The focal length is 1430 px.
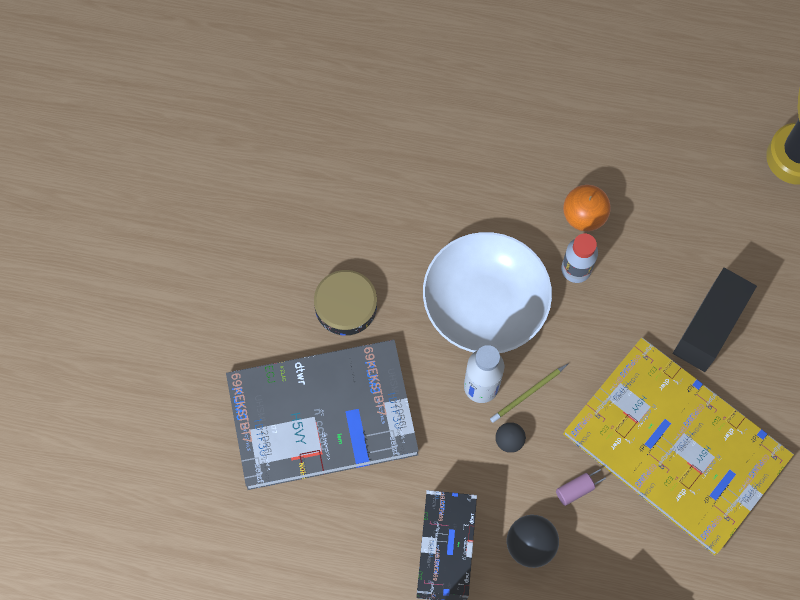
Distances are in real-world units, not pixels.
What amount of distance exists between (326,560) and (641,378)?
0.481 m

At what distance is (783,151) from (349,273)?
0.630 meters

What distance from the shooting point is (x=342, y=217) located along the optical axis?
6.570 feet

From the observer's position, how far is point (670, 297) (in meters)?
1.967

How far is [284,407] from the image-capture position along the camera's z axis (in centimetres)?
188.9

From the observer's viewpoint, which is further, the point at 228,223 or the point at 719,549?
the point at 228,223

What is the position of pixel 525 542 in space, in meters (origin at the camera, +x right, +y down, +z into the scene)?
(0.157, 0.303, 1.794)

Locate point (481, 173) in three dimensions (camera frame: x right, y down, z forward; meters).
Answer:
(0.115, -0.179, 2.025)

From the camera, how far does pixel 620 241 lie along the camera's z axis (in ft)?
6.538

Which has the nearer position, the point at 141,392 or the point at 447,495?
the point at 447,495

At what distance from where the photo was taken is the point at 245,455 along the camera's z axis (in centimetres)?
186.8

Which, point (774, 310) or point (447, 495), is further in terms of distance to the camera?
point (774, 310)

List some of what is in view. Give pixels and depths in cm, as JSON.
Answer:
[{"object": "pen", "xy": [527, 394], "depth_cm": 191.4}, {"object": "bottle", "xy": [580, 258], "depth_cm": 190.1}]

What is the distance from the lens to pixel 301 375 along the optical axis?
6.245 ft

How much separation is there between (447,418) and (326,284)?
24.3 centimetres

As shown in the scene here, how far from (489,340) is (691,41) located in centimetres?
55.2

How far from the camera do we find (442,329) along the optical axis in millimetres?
1921

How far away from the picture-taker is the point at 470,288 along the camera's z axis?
6.448 feet
